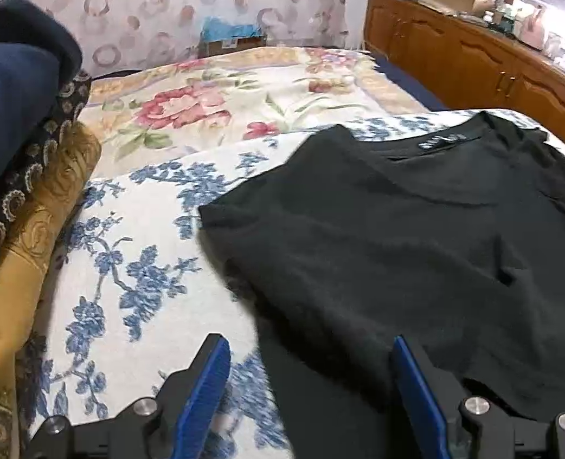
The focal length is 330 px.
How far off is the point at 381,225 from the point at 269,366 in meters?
0.100

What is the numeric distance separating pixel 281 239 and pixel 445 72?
1711 millimetres

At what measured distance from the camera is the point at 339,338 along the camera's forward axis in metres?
0.119

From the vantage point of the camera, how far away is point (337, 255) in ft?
0.537

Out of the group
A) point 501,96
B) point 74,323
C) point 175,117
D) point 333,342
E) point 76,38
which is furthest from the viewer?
point 76,38

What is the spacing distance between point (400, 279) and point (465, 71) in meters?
1.611

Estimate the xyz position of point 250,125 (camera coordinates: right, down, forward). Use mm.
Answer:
(-82, -258, 796)

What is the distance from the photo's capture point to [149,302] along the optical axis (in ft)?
0.511

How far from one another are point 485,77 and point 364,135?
1.408 metres

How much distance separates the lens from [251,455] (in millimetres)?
109

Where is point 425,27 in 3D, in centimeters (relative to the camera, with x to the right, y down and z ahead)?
(73.3, -110.8, 142.9)

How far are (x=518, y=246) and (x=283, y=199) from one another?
156mm

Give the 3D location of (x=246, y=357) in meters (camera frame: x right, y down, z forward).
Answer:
(-0.016, 0.056, 0.138)

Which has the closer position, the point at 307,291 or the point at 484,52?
the point at 307,291

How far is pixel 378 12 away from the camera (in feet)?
5.689

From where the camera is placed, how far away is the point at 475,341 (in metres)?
0.133

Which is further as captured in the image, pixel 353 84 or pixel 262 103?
pixel 353 84

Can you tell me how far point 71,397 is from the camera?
118 millimetres

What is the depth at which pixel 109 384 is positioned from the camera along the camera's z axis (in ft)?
0.411

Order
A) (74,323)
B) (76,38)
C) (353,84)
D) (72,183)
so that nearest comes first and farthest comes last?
(74,323), (72,183), (353,84), (76,38)

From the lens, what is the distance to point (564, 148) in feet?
1.002

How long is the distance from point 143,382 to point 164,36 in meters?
1.913

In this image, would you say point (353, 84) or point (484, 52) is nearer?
point (353, 84)
